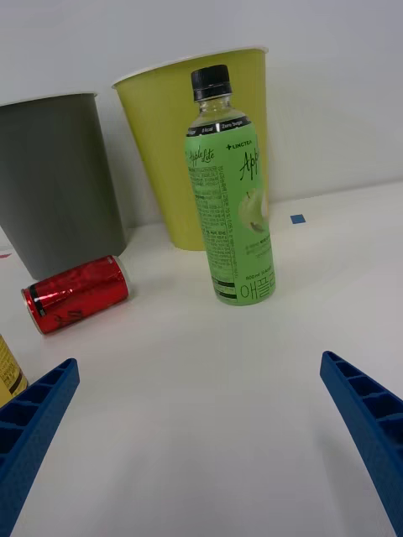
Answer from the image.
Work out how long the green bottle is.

About 0.204 metres.

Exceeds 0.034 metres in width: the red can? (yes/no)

Yes

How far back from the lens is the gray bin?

Around 0.422 metres.

